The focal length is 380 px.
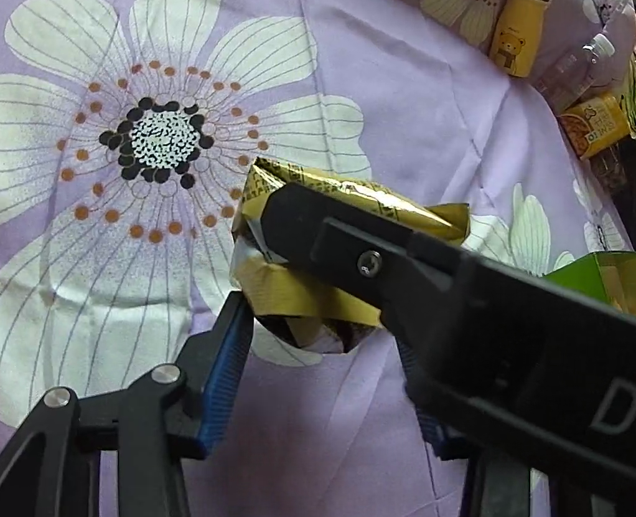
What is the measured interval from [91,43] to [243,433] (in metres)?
0.195

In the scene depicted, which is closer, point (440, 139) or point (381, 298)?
point (381, 298)

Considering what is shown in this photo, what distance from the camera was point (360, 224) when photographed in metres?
0.082

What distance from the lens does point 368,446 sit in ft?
0.536

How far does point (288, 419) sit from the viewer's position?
15.0cm

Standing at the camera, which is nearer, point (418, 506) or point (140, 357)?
point (140, 357)

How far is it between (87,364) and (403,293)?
0.375 feet

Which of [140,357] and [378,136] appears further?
[378,136]

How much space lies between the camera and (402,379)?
0.612 feet

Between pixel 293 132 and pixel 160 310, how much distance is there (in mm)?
121

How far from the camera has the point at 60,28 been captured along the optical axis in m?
0.137

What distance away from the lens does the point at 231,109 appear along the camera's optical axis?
0.185m

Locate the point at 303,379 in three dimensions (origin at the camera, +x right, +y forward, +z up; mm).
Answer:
(-6, 160, -53)

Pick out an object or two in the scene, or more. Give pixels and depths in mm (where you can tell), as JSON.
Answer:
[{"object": "clear bottle", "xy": [577, 66]}, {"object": "yellow bear bottle", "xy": [521, 29], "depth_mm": 401}]

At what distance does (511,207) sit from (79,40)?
328 mm

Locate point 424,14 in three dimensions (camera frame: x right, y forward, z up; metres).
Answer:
(0.125, 0.368, 0.282)

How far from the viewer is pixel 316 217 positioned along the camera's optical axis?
3.53 inches

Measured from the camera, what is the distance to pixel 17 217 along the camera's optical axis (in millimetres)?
113
